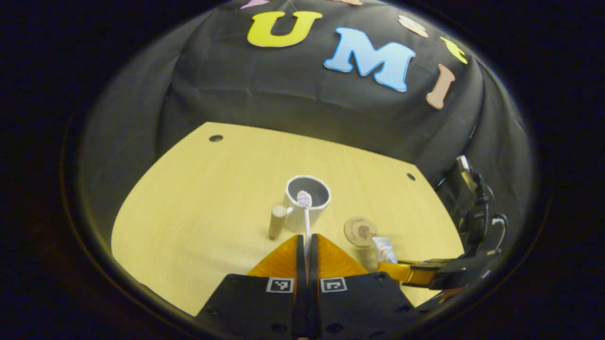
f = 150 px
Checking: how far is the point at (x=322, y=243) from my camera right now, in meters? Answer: approximately 0.12 meters
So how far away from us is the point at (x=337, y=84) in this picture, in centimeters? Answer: approximately 56 centimeters
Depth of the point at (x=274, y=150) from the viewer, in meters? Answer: approximately 0.58 meters
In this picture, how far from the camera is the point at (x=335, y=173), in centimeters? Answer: approximately 53 centimeters
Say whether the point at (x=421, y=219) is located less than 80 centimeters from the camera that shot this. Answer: yep
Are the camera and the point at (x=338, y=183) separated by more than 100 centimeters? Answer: nope
